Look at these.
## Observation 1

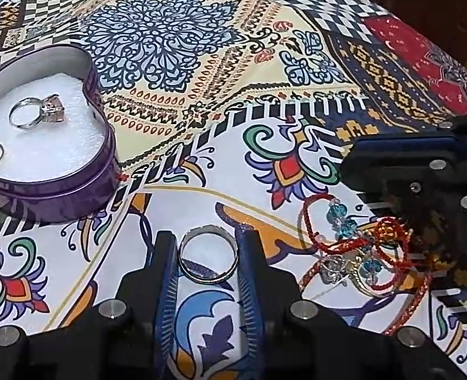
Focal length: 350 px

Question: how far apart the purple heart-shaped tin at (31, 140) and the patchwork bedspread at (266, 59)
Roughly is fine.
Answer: 6 in.

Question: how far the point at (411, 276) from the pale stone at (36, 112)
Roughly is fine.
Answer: 8 in.

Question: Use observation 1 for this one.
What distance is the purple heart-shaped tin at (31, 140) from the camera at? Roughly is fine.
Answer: 6 in.

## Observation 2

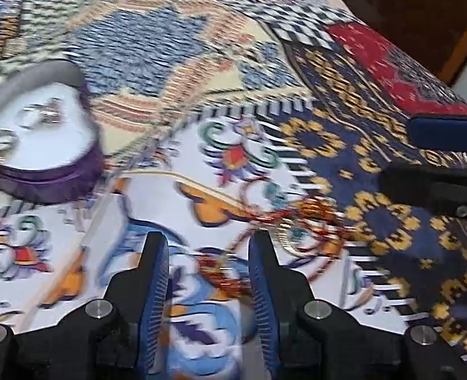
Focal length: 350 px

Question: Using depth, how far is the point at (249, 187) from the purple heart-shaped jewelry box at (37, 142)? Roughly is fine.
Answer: 5 in.

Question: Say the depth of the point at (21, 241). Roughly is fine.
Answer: 7 in.

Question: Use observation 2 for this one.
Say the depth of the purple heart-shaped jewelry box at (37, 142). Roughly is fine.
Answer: 8 in.

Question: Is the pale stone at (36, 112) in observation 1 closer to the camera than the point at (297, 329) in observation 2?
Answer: No.

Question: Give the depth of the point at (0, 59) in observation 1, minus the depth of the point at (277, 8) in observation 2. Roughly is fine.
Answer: -6 in.

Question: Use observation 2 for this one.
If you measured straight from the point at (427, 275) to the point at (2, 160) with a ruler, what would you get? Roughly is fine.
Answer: 10 in.

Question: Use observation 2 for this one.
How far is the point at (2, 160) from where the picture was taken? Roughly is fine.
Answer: 7 in.

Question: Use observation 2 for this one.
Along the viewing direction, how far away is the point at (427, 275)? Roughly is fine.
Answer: 6 in.

